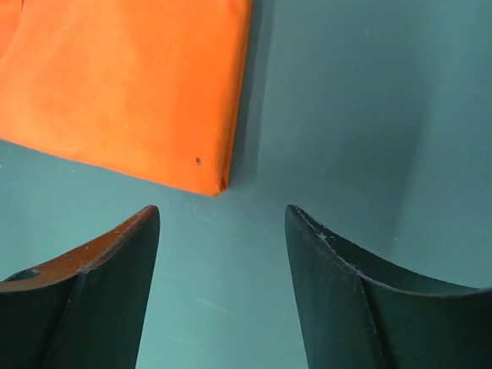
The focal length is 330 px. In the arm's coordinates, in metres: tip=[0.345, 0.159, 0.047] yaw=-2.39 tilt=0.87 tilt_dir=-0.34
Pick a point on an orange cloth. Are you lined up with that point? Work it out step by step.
Orange cloth: at (105, 65)
Where the gripper would land, going straight down: (251, 200)
Error right in the picture: about -0.077 m
Error up in the picture: about 0.072 m
Picture right, in the arm's axes = (cos(yaw), sin(yaw)) = (cos(-2.39), sin(-2.39)) = (-0.731, -0.683)
Picture up, in the arm's axes = (-sin(yaw), cos(yaw)) = (0.683, -0.731)
Move = error right * picture right + error up * picture up = -0.077 * (-0.731, -0.683) + 0.072 * (0.683, -0.731) = (0.105, 0.000) m
New position = tip + move = (0.345, 0.159) + (0.105, 0.000) = (0.450, 0.159) m
Length of the move = sqrt(0.105^2 + 0.000^2) = 0.105 m
Lined up (within 0.02 m)? 0.105 >= 0.02, so no
